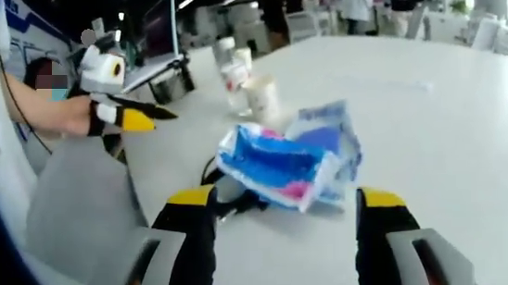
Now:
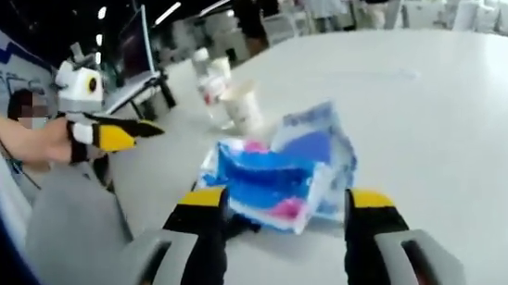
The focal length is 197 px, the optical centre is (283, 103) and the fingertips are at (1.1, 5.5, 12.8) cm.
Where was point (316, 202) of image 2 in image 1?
[321, 188]
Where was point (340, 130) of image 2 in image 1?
[350, 129]
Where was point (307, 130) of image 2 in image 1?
[319, 125]
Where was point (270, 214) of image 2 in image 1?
[279, 192]
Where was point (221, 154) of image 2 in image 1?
[239, 136]
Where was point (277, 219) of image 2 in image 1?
[285, 197]
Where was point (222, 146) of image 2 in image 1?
[241, 129]
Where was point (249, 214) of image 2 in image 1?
[260, 190]
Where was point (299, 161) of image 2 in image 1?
[311, 148]
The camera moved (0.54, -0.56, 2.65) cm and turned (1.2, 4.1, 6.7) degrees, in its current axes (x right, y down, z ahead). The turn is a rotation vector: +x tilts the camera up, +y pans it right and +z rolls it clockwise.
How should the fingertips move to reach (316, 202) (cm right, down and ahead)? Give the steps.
Same point in image 1: (321, 188)
Lens distortion: too large to triangulate
Depth ≈ 17.0 cm
Right of the camera ≈ 3.2 cm
Down from the camera ≈ 9.6 cm
Offset = (right, down, depth) - fingertips = (3.2, 9.6, 17.0) - (1.1, 5.5, 12.8) = (2.1, 4.1, 4.2) cm
If I closed now, would that point be between the fingertips? no
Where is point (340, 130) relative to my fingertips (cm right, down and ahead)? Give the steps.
Same point in image 1: (350, 129)
Lens distortion: small
Corrected for the turn = (350, 129) rotated by (-1.2, -4.1, -6.7) degrees = (338, 126)
Parallax in y = 126 - 130 = -4 px, too small to triangulate
Depth ≈ 28.8 cm
Right of the camera ≈ 8.7 cm
Down from the camera ≈ 4.2 cm
Offset = (right, down, depth) - fingertips = (8.7, 4.2, 28.8) - (1.1, 5.5, 12.8) = (7.6, -1.3, 16.0) cm
If I closed now, would that point be between the fingertips? no
